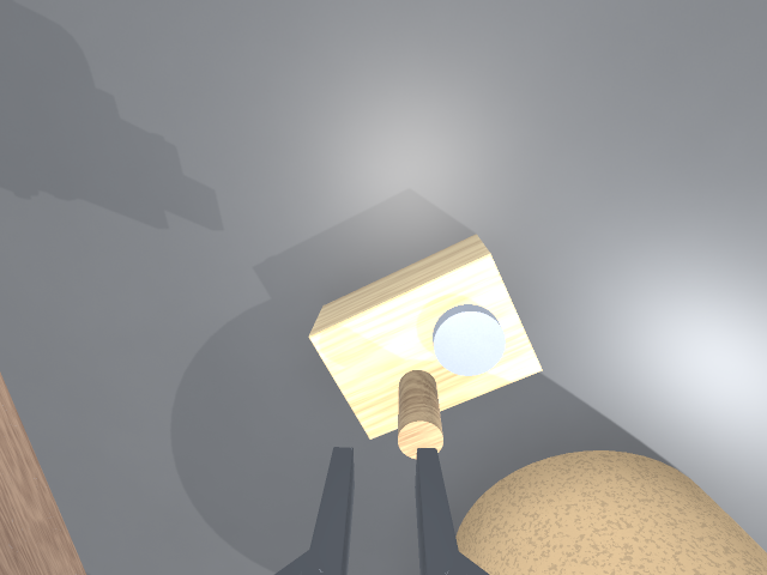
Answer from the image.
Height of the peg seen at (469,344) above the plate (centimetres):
0.7
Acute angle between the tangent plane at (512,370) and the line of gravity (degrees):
90
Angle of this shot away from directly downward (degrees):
19
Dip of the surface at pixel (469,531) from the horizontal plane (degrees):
84
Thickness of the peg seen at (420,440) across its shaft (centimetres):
1.5
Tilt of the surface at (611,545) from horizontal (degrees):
86
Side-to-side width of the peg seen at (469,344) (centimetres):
2.6
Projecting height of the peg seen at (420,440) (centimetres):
3.4
